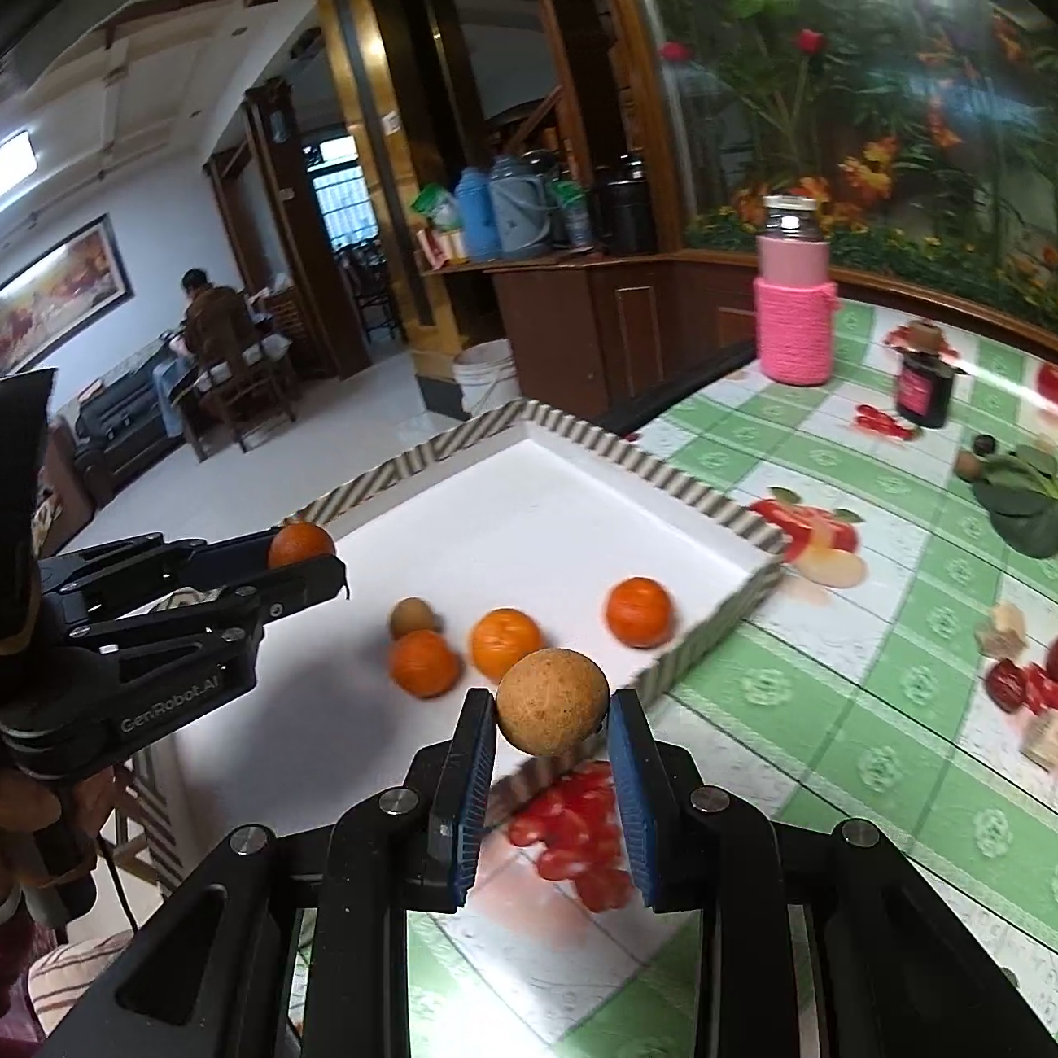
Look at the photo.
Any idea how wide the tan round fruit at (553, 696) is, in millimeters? Approx. 28 mm.
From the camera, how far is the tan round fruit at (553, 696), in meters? Approx. 0.111 m.
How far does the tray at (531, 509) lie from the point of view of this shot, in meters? Approx. 0.318 m.
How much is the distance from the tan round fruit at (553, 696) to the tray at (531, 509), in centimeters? Approx. 21.9 cm.
